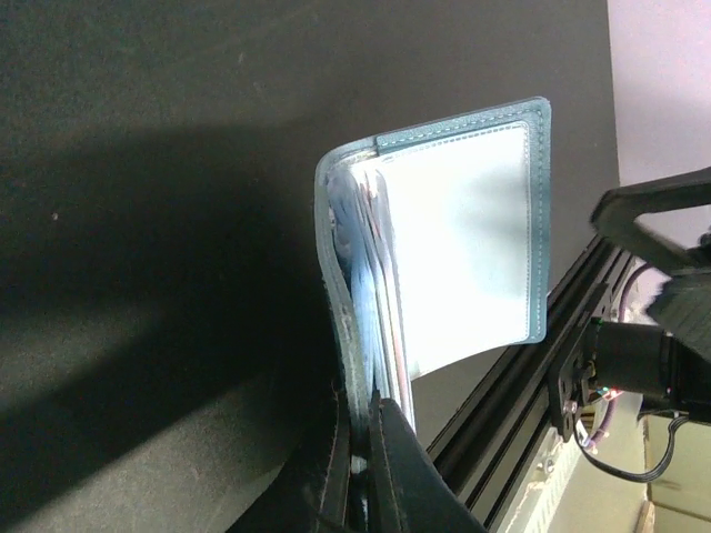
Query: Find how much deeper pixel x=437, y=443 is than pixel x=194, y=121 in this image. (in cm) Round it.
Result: 11 centimetres
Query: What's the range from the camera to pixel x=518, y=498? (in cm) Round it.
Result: 30 centimetres
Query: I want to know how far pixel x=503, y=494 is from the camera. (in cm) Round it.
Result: 29 centimetres
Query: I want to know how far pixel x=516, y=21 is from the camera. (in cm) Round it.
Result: 30 centimetres
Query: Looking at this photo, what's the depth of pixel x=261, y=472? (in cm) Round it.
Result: 14 centimetres
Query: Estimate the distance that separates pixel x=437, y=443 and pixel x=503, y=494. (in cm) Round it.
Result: 10 centimetres
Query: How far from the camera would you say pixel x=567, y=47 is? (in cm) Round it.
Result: 39 centimetres
